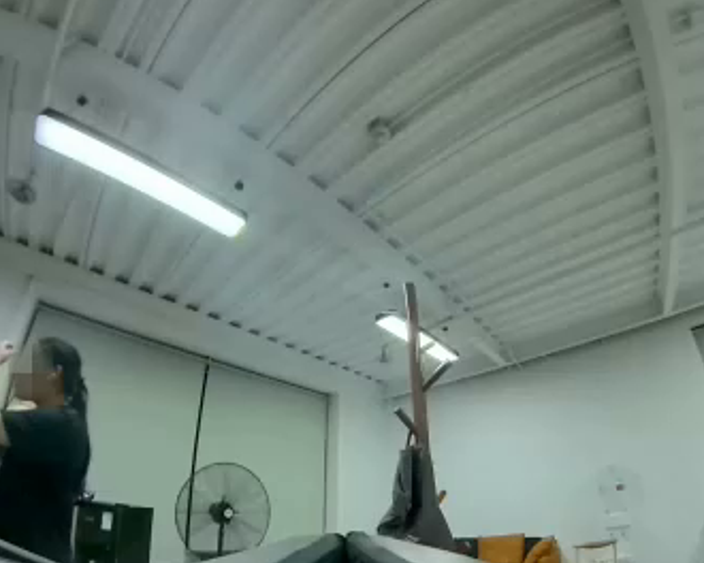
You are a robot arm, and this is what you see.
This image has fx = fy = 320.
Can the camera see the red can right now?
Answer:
no
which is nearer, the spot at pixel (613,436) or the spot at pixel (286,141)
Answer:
the spot at pixel (286,141)
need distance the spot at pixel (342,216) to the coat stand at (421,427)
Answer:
approx. 208 centimeters
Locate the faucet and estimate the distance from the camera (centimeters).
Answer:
not found
